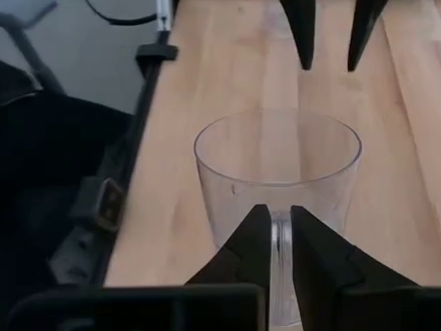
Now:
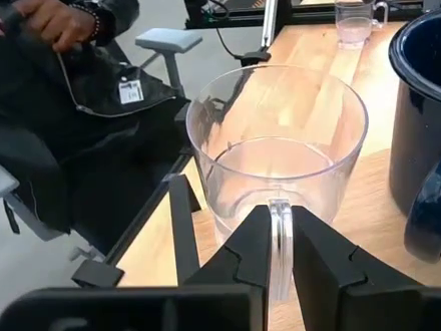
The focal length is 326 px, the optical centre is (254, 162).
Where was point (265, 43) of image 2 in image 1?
[163, 26]
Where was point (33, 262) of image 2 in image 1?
out of view
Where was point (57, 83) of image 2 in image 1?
out of view
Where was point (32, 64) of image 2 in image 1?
out of view
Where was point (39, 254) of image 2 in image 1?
out of view
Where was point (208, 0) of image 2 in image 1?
out of view
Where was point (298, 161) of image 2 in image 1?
out of view
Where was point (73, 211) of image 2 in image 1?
out of view
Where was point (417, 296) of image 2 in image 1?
on the gripper
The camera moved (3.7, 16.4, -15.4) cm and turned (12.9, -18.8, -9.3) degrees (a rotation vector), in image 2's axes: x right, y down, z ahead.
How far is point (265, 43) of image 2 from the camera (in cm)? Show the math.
Match in image 1: (163, 26)
Lens distortion: small
With the camera's turn undone = (163, 26) rotated by (-12.9, 18.8, 9.3) degrees = (290, 105)
Shift in y = 105 - 43 = 62 px
Pixels from centre = 105 - 162 = -57 px
Depth = (focal length * move down - pixels from centre * move ahead) / shift = (326 * 16.4 - (-57) * (-15.4)) / 62 = (5346.4 - 877.8) / 62 = 4468.6 / 62 = 72.1 cm
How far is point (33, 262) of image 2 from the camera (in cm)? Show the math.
Match in image 1: out of view, so can't triangulate
Depth by eye: about 135.7 cm
